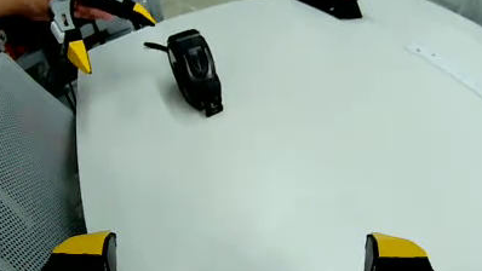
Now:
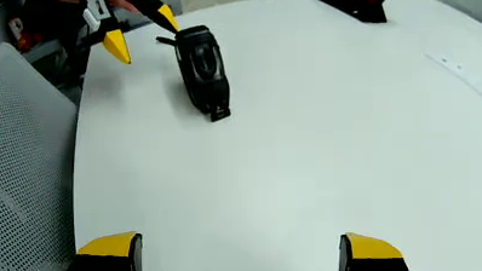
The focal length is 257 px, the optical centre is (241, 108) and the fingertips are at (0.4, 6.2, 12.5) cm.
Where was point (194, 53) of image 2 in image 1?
[188, 55]
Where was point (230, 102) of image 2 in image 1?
[222, 99]
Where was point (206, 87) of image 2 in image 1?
[200, 85]
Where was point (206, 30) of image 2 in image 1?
[197, 34]
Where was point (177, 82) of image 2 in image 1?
[169, 83]
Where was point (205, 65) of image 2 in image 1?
[199, 66]
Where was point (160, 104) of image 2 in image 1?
[154, 104]
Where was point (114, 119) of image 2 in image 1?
[110, 121]
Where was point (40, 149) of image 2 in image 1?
[42, 154]
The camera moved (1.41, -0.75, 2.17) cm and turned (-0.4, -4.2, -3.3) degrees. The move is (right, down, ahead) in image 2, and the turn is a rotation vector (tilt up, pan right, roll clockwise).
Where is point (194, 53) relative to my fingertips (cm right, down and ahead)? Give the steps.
Match in image 1: (188, 55)
Lens distortion: small
With the camera's turn undone = (188, 55) rotated by (0.4, 4.2, 3.3) degrees = (210, 51)
Disparity in x = 210 - 194 = 16 px
Pixels from centre = 210 - 241 = -31 px
Depth = (focal length · move right - pixels from centre · move ahead) / disparity = (257 · 1.41 - (-31) · 2.17) / 16 = (362.37 - (-67.27)) / 16 = 429.64 / 16 = 26.9 cm
Right of the camera ≈ -5.1 cm
Down from the camera ≈ -5.8 cm
From the fingertips = (right, down, depth) - fingertips = (-5.1, -5.8, 26.9) - (0.4, 6.2, 12.5) = (-5.5, -12.0, 14.4) cm
Would closing now pinch that exact spot? no
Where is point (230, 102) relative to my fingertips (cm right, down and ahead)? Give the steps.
Match in image 1: (222, 99)
Lens distortion: too large to triangulate
Estimated depth ≈ 30.4 cm
Right of the camera = (x - centre x) · depth / focal length = (230 - 241) · 30.4 / 257 = -1.3 cm
Down from the camera = (y - centre y) · depth / focal length = (102 - 108) · 30.4 / 257 = -0.7 cm
From the fingertips = (right, down, depth) - fingertips = (-1.3, -0.7, 30.4) - (0.4, 6.2, 12.5) = (-1.7, -6.9, 17.9) cm
Would closing now pinch that exact spot? no
